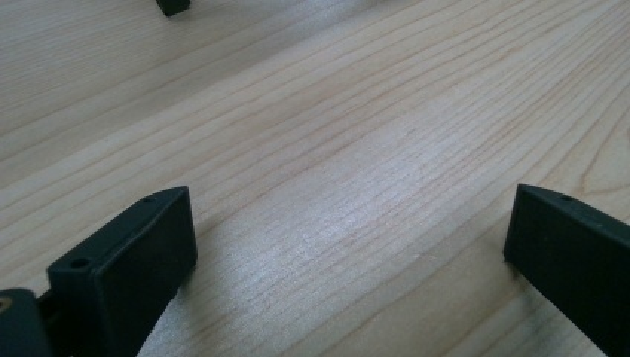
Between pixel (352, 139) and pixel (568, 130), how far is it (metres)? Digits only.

0.087

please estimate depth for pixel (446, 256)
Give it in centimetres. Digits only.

10.9

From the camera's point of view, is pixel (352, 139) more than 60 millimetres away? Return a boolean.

True

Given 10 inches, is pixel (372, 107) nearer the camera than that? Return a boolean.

True

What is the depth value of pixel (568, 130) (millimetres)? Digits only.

128

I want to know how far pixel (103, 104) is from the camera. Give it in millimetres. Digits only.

137

